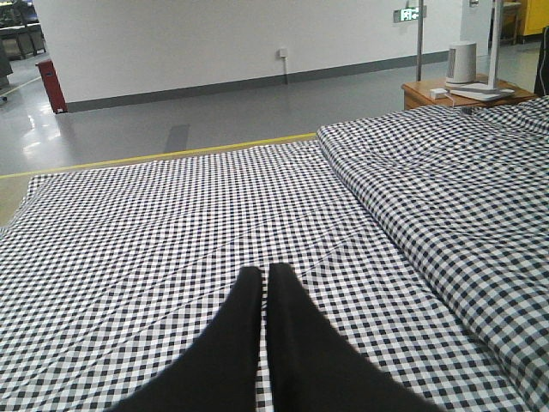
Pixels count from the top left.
<question>Quick one: depth of the point at (165, 124)?</question>
<answer>3811 mm</answer>
<question>What's the camera's distance to the point at (173, 146)?</question>
<answer>3264 mm</answer>
<question>Is it more than 300 mm from the camera to the point at (44, 389)?</question>
<answer>yes</answer>
<question>Is the gap between the camera and the point at (528, 319) smaller than 1000 mm?</question>
<answer>yes</answer>
<question>Report the point-to-point distance between the point at (44, 389) and the point at (55, 289).</question>
<answer>281 mm</answer>
<question>Distance between the point at (132, 330) and the point at (364, 308) please</question>
<answer>417 mm</answer>
<question>quick q: the point at (364, 308) under 1000 mm from the cam?</question>
<answer>yes</answer>
